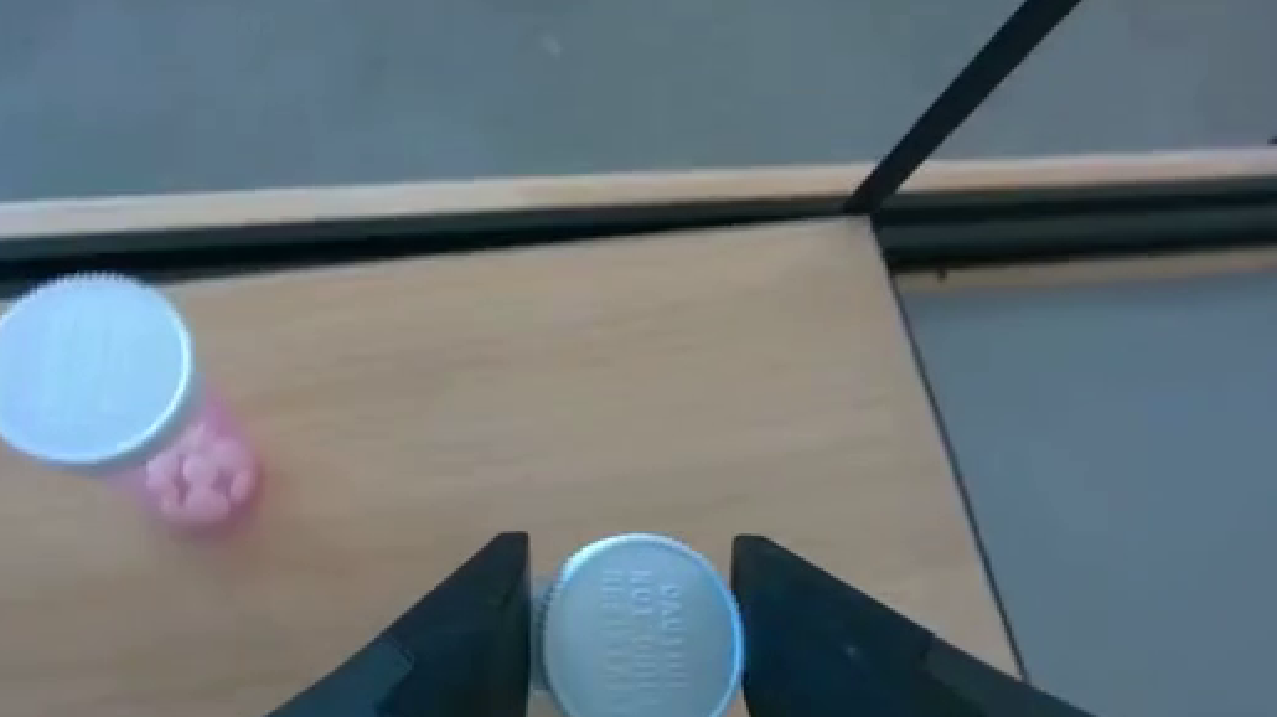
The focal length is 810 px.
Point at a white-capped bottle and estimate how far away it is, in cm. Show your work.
Position in the image: (640, 646)
Edges: (541, 643), (742, 643)
Size in pixels = 742 − 541 = 201 px
Actual size ≈ 2.4 cm
Depth = focal length × actual size ÷ size in pixels = 810 × 2.4 ÷ 201 = 9.7 cm
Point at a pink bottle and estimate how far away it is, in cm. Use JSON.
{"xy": [110, 398], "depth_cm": 10.3}
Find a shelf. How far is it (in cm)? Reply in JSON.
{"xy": [507, 326], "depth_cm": 18.1}
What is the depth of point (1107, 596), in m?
0.236
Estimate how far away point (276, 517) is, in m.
0.161
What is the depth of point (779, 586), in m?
0.089
